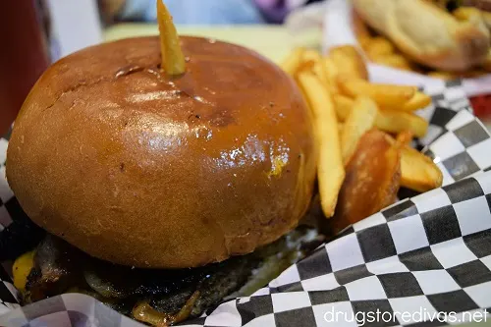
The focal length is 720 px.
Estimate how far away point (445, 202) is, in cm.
28.8
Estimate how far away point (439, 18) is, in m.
0.414
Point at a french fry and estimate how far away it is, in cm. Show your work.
Position in the image: (324, 140)
Edges: (312, 73), (333, 214)
Span in the image = sqrt((333 - 312)^2 + (214 - 73)^2) = 143 px
Real span ≈ 6.3 cm
Depth = focal length * real span / span in the image = 720 * 6.3 / 143 = 31.7 cm
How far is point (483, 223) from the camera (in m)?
0.286
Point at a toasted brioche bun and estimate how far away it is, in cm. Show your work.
Position in the image: (163, 152)
Edges: (10, 152), (313, 155)
Span in the image = sqrt((313 - 10)^2 + (155 - 152)^2) = 303 px
Real span ≈ 11.3 cm
Depth = focal length * real span / span in the image = 720 * 11.3 / 303 = 26.9 cm
